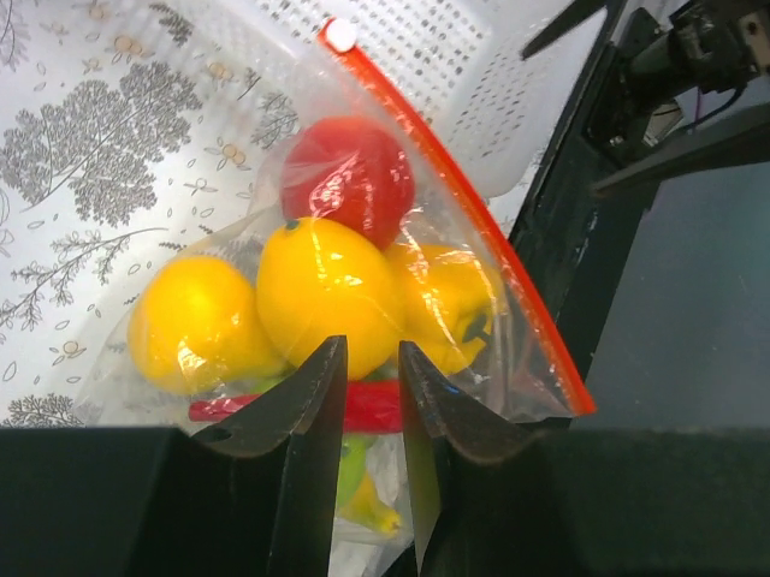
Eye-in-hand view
Query: Tell me whether the orange zip strip sits left of the fingers. Answer yes or no.
Result: Yes.
